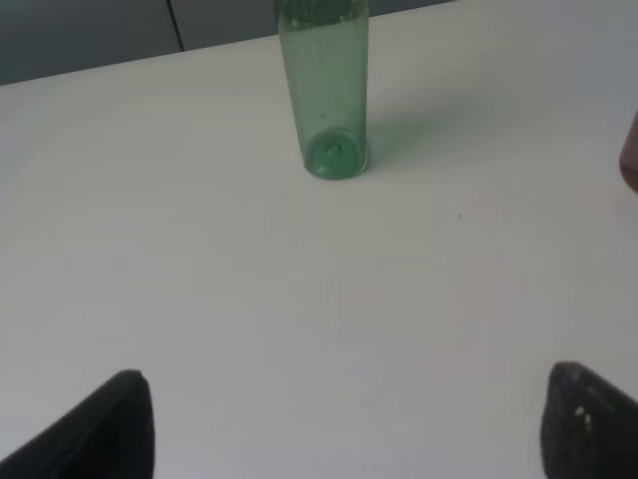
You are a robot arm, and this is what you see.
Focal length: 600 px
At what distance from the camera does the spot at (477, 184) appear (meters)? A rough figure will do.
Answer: 0.50
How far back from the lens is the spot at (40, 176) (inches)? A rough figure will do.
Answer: 21
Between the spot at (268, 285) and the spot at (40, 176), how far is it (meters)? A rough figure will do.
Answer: 0.25
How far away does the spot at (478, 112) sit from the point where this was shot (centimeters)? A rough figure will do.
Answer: 56
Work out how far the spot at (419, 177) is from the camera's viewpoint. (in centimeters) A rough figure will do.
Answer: 51
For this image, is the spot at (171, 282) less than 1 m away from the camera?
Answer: Yes.
